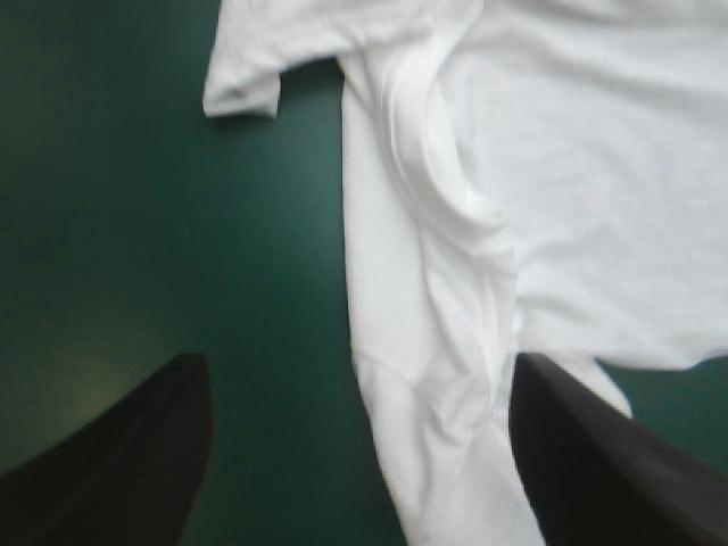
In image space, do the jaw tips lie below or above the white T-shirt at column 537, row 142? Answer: Below.
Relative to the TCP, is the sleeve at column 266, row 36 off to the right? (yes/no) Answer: No.
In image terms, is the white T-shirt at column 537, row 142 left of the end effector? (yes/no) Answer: No.
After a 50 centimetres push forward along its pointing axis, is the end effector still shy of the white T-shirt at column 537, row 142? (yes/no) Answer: No.
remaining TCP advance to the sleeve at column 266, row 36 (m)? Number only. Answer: 0.238
